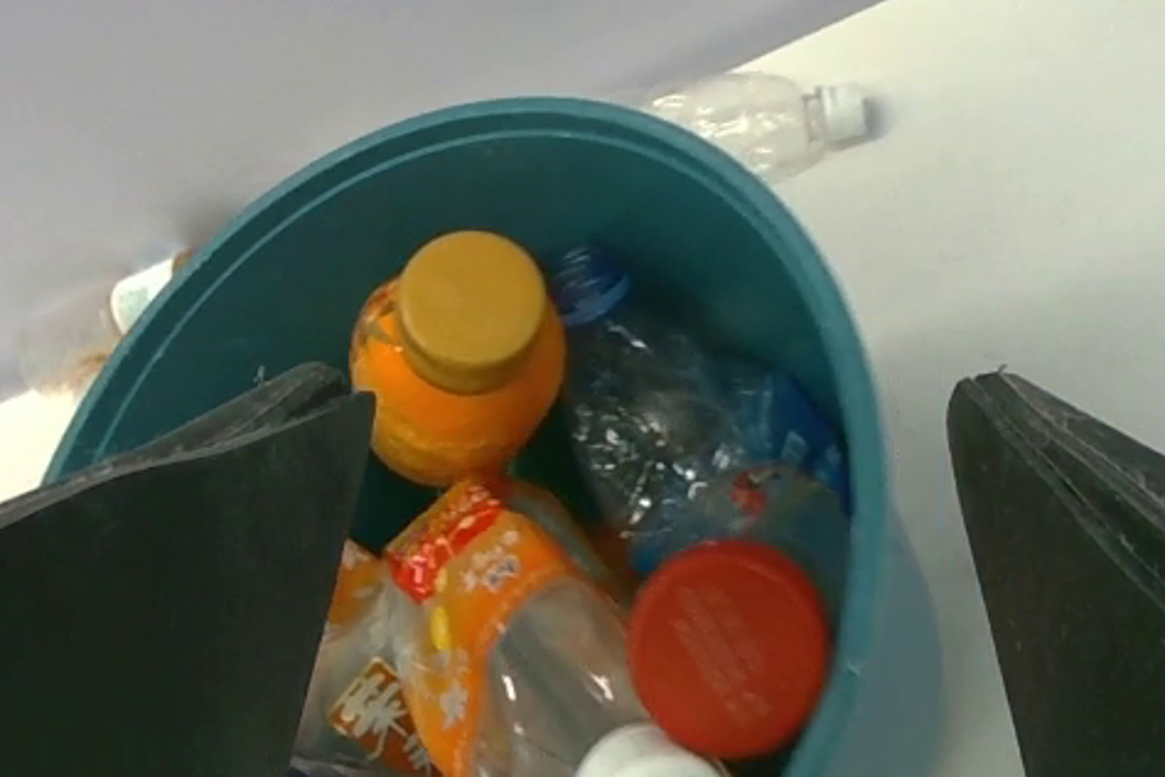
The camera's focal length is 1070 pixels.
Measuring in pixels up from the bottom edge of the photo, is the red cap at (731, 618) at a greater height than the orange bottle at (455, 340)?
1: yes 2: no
2

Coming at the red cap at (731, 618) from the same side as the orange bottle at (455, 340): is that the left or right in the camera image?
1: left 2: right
1

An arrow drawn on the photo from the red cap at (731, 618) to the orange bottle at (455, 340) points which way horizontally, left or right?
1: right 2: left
2

